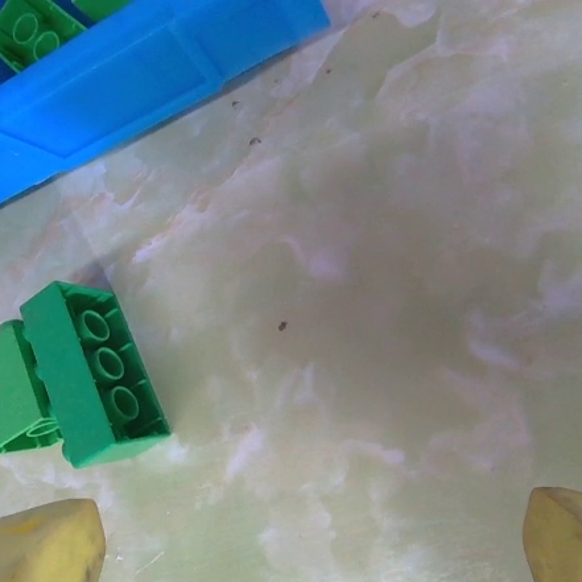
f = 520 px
If arms enter from the left and right edges of the photo and the nearer arm always does the grasp, should the right arm take the green lego near [4, 392]?
no
On which side of the green brick near [104, 405], right or left as the camera sees it, should a brace go so it doesn't tip when the gripper pushes it sideways?
left
If the green lego near [4, 392] is towed to the left on screen, is it being pulled toward the green brick near [104, 405]?
no
